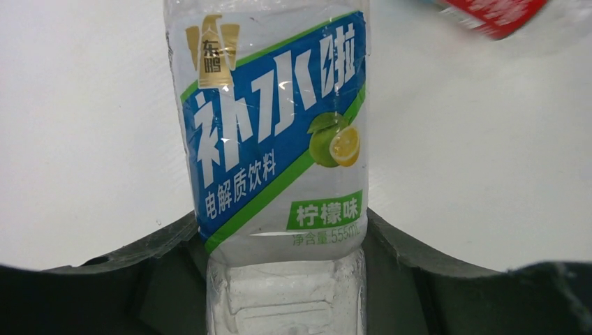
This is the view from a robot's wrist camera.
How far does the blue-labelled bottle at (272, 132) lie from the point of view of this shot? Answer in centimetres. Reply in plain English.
The blue-labelled bottle at (272, 132) appears at a camera distance of 8.0 cm.

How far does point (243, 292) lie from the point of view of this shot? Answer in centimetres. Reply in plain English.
Point (243, 292) appears at a camera distance of 9.3 cm.

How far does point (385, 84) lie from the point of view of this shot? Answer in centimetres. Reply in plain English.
Point (385, 84) appears at a camera distance of 23.2 cm.

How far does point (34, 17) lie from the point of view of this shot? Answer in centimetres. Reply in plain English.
Point (34, 17) appears at a camera distance of 21.7 cm.

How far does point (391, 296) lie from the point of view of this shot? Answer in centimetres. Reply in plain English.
Point (391, 296) appears at a camera distance of 8.4 cm.

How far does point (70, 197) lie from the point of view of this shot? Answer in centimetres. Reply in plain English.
Point (70, 197) appears at a camera distance of 25.0 cm.

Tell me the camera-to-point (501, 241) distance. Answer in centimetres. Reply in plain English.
From the viewpoint of this photo, point (501, 241) is 26.6 cm away.

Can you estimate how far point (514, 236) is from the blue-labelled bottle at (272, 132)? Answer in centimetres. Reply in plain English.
The real-world distance between the blue-labelled bottle at (272, 132) and point (514, 236) is approximately 27.9 cm.

